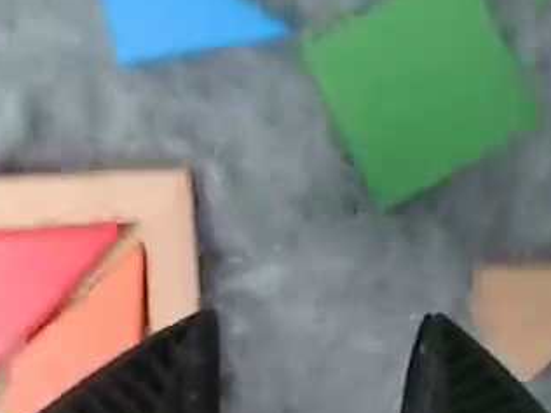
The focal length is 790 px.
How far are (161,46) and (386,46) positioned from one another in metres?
0.044

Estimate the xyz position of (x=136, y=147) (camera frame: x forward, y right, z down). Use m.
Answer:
(0.165, -0.029, -0.012)

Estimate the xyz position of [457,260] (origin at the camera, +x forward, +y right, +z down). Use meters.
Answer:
(0.172, 0.039, 0.012)

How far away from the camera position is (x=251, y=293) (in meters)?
0.171

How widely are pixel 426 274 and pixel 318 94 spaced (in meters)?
0.045

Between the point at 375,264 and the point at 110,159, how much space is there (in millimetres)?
61

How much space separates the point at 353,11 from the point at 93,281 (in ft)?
0.254

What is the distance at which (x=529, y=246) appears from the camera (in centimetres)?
17.3

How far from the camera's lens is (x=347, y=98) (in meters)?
0.158

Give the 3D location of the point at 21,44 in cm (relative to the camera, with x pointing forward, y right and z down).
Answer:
(16.0, -5.2, -3.3)

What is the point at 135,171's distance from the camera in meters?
0.166

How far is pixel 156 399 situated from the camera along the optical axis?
0.356 ft

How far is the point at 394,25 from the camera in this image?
15.7 cm

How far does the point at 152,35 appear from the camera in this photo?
155mm

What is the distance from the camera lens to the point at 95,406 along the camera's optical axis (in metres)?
0.105

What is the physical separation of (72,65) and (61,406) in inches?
3.19

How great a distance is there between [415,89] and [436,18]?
0.047ft

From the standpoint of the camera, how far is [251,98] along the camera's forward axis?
0.539 feet
